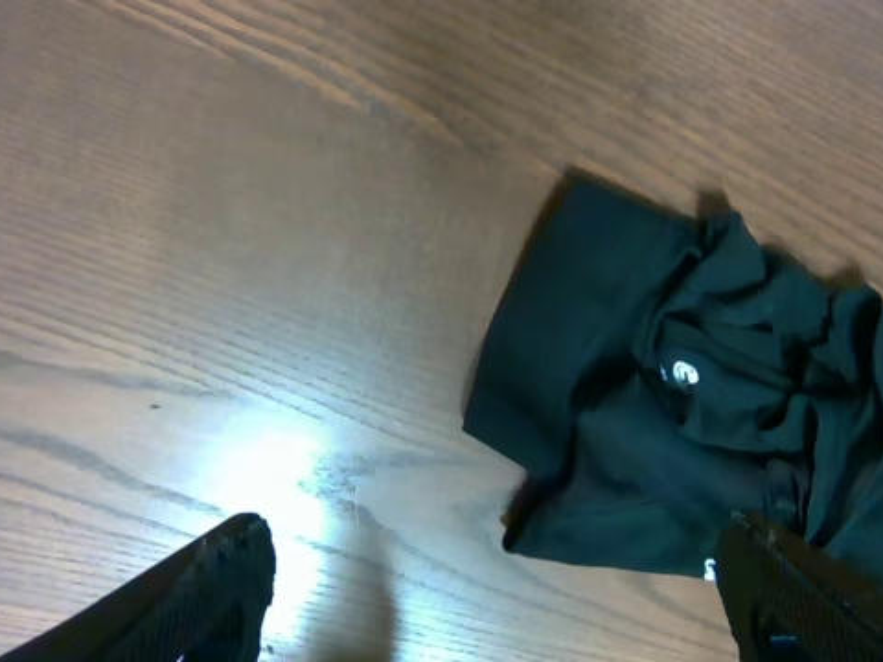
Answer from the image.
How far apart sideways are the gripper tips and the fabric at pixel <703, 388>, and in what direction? right: 127 mm
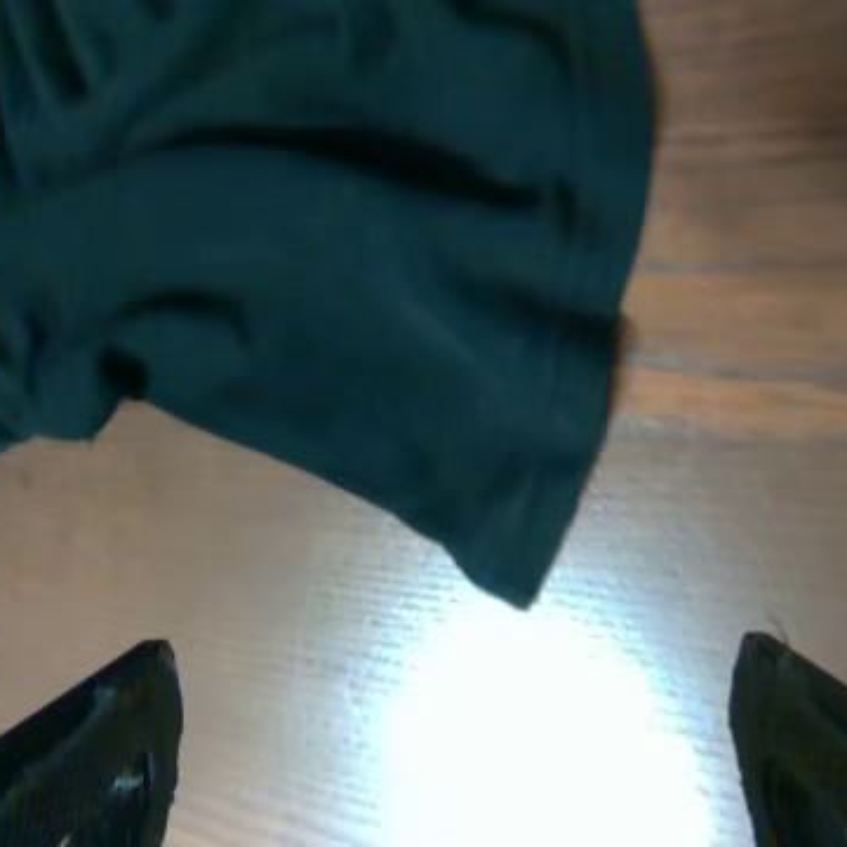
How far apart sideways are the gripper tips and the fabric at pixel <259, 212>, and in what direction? left: 61 mm
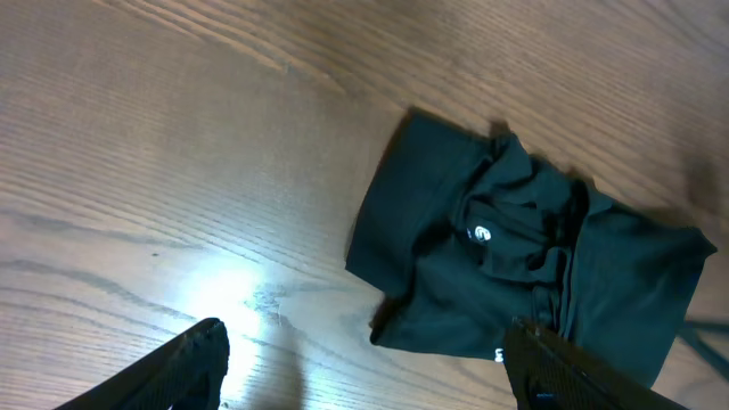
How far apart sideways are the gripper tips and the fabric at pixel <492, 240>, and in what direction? right: 125 mm
